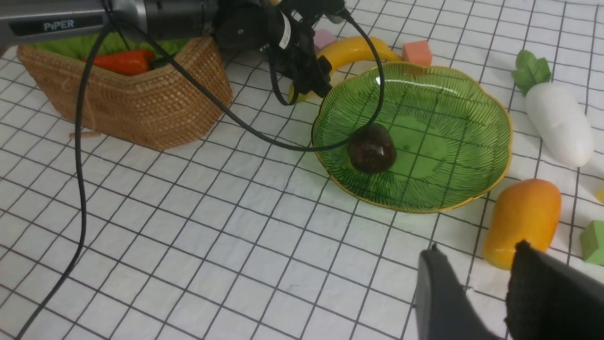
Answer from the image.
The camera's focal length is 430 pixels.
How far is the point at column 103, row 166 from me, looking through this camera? 23.9 inches
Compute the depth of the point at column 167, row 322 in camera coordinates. 18.5 inches
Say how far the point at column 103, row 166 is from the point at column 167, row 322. 10.2 inches
